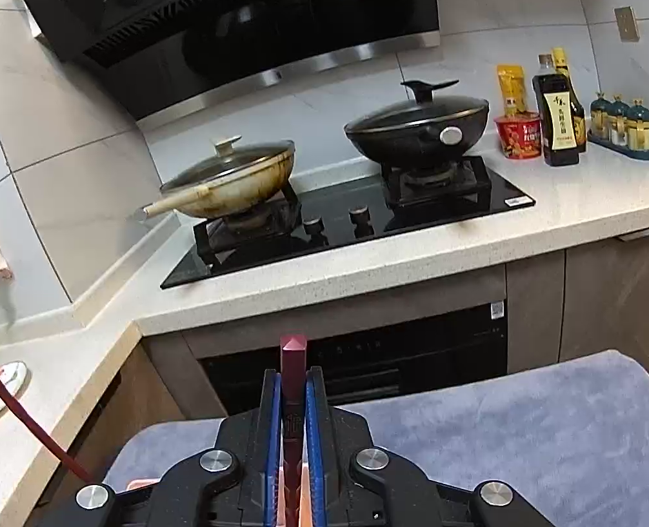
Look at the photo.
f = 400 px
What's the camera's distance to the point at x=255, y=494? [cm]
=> 6.4 centimetres.
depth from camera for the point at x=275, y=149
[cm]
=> 82.6 centimetres.
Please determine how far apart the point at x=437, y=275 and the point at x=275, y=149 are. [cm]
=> 43.5 centimetres.
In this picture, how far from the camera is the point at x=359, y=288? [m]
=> 0.635 metres.
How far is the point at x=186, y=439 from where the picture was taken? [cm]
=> 46.5 centimetres.
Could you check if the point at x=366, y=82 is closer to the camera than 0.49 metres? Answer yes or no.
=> No.
